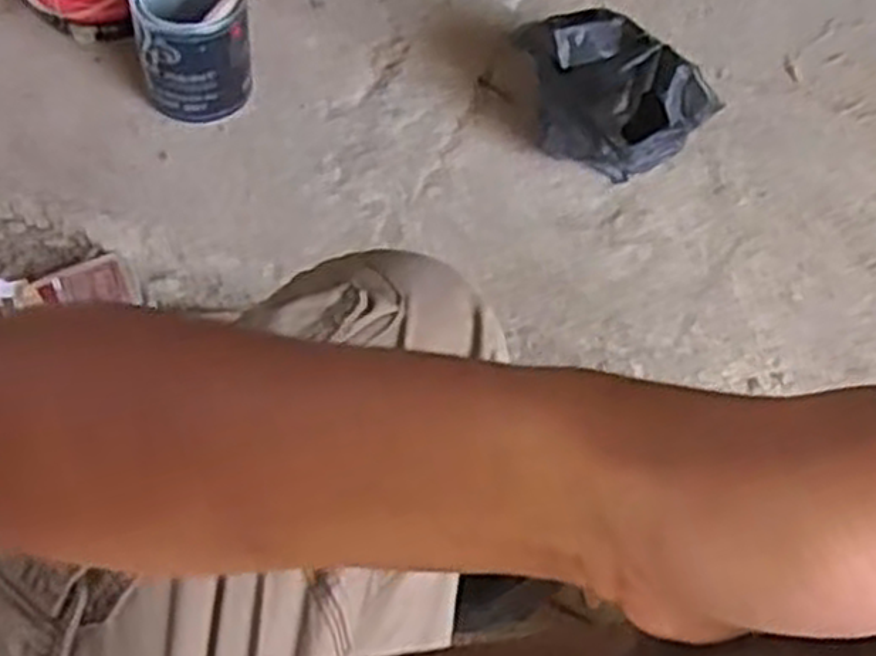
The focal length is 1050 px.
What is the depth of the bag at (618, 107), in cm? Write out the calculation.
Edge pixels: (535, 103), (721, 103)
True size ~ 18.2 cm
Size in the image = 721 - 535 = 186 px
Distance = focal length * true size / size in the image = 1050 * 18.2 / 186 = 102.7 cm
